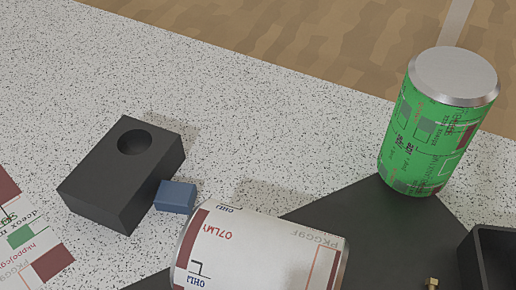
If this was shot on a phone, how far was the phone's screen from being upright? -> 50°
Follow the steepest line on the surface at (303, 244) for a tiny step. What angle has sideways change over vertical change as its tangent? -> 75°
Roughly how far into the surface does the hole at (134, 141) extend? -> 13 mm
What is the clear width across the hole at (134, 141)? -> 31 mm
